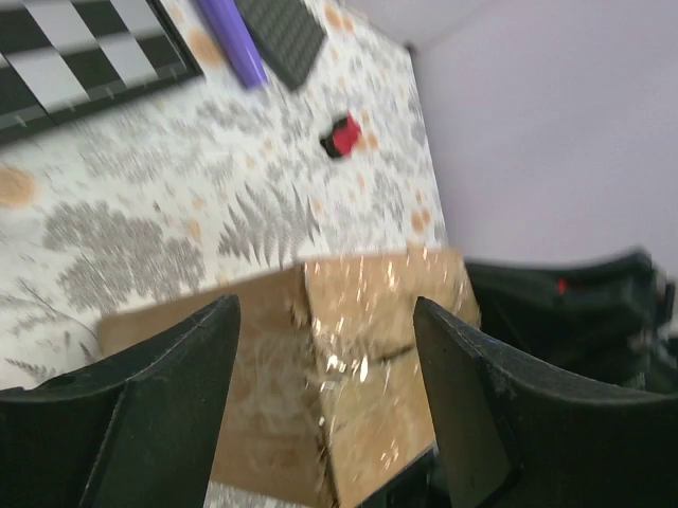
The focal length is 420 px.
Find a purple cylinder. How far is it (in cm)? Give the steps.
Location: (231, 25)
Edge pixels: (222, 46), (248, 33)
Size in the image = sqrt((248 - 222)^2 + (46 - 33)^2) = 29 px
Actual size: about 3.2 cm
Distance from the camera = focal length * actual size / size in the image = 420 * 3.2 / 29 = 46.3 cm
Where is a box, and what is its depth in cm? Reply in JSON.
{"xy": [328, 417], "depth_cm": 16.8}
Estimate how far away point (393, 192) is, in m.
0.680
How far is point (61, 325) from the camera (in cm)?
29.0
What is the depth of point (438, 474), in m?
0.581
